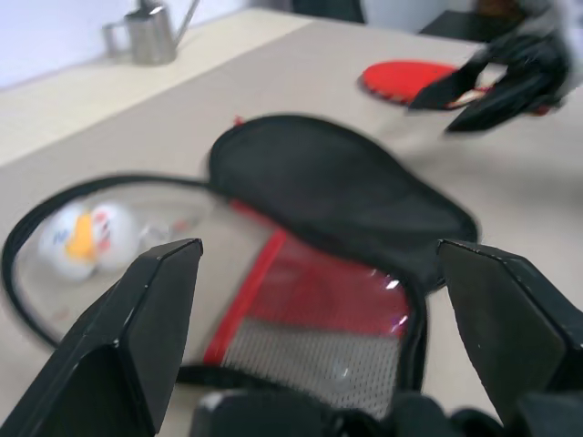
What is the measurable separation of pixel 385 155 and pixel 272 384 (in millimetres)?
265

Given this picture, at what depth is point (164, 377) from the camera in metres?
0.072

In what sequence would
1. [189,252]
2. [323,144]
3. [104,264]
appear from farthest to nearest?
1. [323,144]
2. [104,264]
3. [189,252]

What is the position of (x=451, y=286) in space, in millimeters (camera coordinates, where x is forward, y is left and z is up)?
(97, -43, -18)

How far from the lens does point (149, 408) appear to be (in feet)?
0.214

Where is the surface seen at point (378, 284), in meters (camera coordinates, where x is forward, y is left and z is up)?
(0.266, -0.063, -0.047)

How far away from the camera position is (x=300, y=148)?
389 mm

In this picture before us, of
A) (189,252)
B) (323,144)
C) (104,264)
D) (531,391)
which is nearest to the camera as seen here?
(531,391)

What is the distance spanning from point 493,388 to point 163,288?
2.86 inches

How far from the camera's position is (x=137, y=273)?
2.82 inches

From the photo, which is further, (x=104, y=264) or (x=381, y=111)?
(x=381, y=111)

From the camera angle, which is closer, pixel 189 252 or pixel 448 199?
pixel 189 252

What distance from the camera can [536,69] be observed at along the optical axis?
270 millimetres

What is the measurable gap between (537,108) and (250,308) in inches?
11.03

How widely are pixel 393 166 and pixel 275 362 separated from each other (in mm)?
233

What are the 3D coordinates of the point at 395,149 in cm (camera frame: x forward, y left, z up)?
(41.1, -11.7, 8.3)

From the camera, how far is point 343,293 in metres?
0.263

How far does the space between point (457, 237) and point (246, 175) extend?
200mm

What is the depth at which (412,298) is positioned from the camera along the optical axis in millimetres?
251

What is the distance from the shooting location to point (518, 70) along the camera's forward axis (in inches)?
10.91

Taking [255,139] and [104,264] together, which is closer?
[104,264]

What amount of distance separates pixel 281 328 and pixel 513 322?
0.188 metres

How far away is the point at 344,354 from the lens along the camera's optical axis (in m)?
0.231
